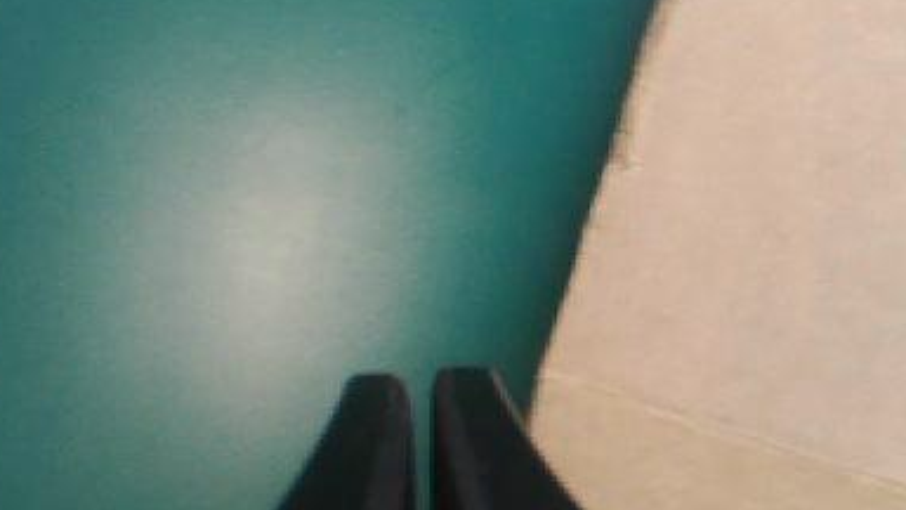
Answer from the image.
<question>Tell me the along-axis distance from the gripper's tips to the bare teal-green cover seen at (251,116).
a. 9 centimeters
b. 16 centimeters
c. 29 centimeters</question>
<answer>b. 16 centimeters</answer>
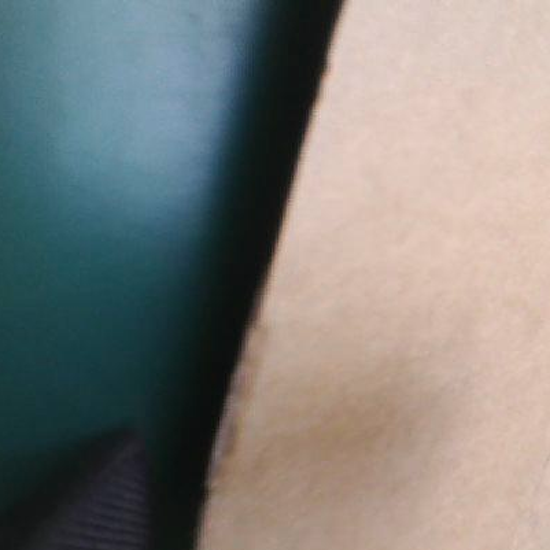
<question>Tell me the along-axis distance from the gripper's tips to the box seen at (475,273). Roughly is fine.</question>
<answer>3 centimeters.</answer>
